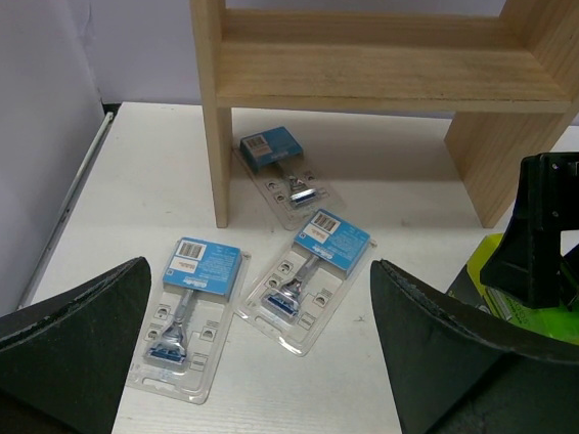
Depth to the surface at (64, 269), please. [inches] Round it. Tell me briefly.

I'd say 20 inches.

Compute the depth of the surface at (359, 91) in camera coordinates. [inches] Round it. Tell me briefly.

About 16 inches.

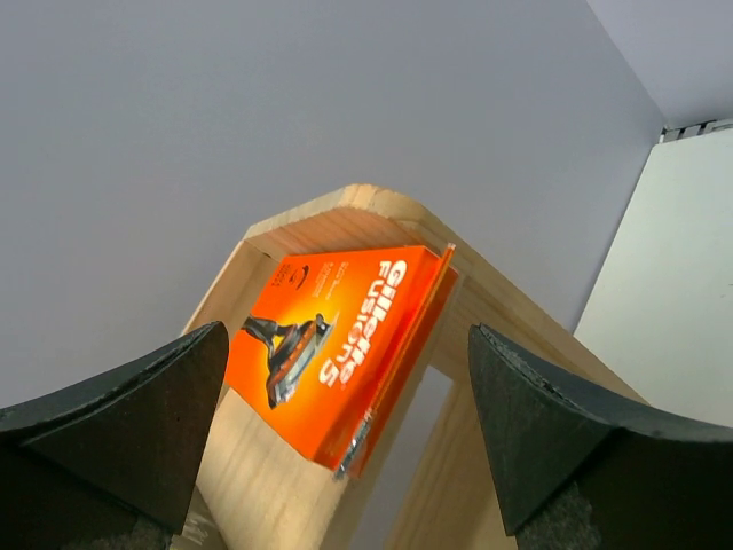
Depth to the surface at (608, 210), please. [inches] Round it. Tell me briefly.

I'd say 27 inches.

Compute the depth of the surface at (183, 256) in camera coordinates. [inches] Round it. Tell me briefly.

About 16 inches.

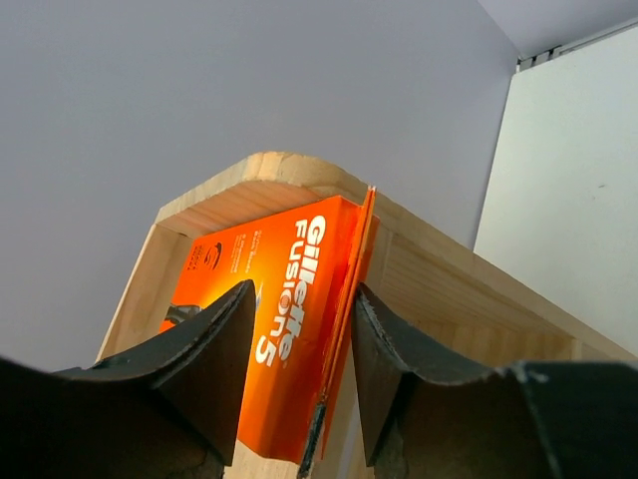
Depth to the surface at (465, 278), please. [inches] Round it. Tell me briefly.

I'd say 9 inches.

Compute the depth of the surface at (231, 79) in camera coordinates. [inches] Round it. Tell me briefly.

About 17 inches.

